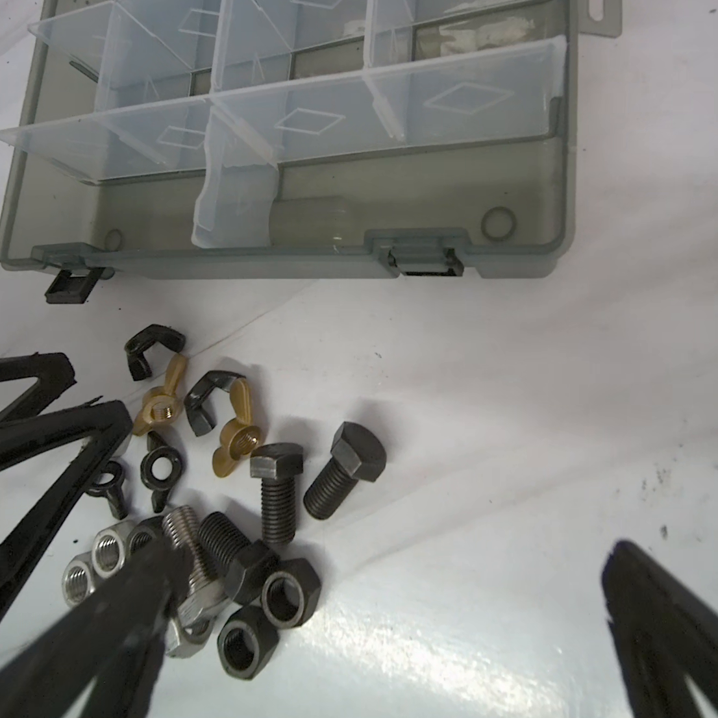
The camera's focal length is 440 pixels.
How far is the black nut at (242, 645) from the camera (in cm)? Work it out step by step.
True size ≈ 2.8 cm
Edge pixels: (223, 666), (268, 620)
Size in pixels = √((268 − 223)² + (666 − 620)²) = 64 px
Distance from the camera = focal length × true size ÷ size in pixels = 440 × 2.8 ÷ 64 = 19.2 cm
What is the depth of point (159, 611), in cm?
8.9
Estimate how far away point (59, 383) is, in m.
0.23
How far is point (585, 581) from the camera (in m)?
0.17
